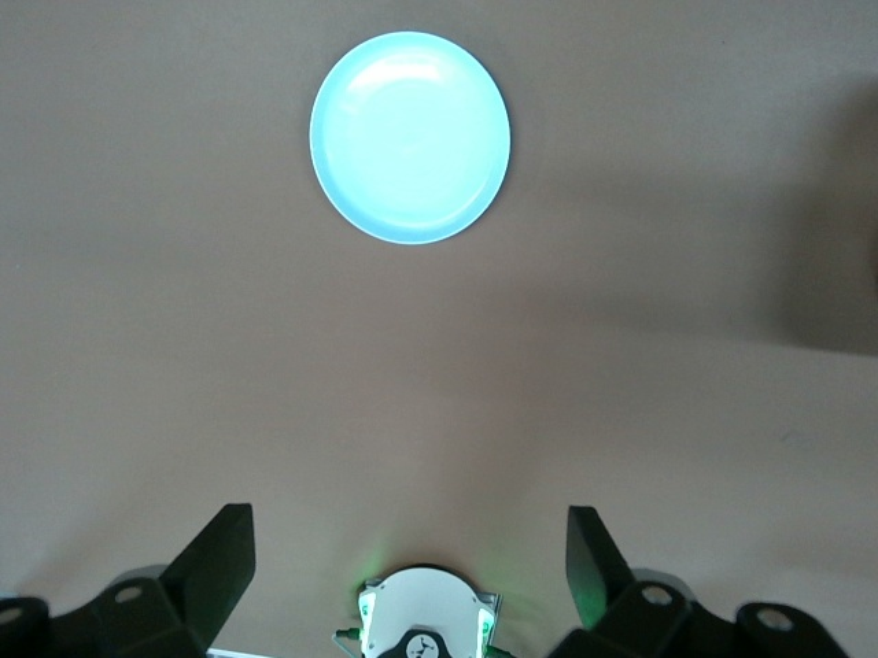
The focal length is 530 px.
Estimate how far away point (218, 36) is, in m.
0.480
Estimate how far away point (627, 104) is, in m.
0.478
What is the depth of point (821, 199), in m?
0.498
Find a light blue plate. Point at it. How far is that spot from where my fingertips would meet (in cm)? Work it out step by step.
Where the fingertips would meet: at (410, 535), depth ≈ 16.4 cm
Light blue plate: at (409, 119), depth ≈ 49.1 cm
Ahead = object depth - fingertip depth = 49.1 - 16.4 = 32.7 cm
Right of the fingertips ≈ -2.1 cm
Down from the fingertips ≈ -26.2 cm
Distance = sqrt(ahead^2 + right^2 + down^2) = sqrt(32.7^2 + (-2.1)^2 + (-26.2)^2) = 42.0 cm
